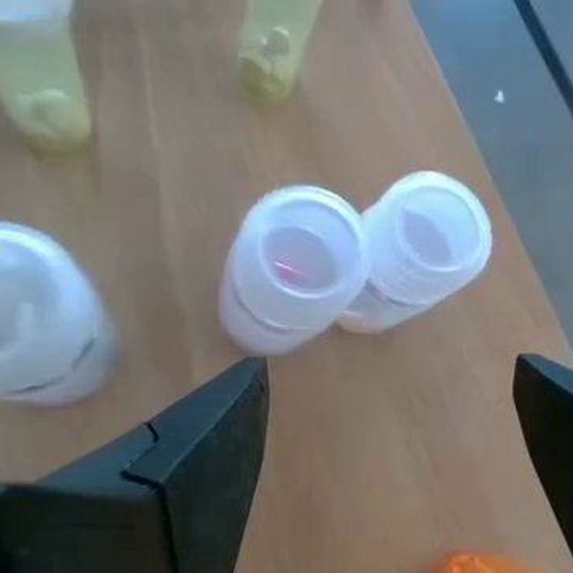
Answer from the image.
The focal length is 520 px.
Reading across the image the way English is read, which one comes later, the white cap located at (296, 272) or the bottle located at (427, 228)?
the bottle
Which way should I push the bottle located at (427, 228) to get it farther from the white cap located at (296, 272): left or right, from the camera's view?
right
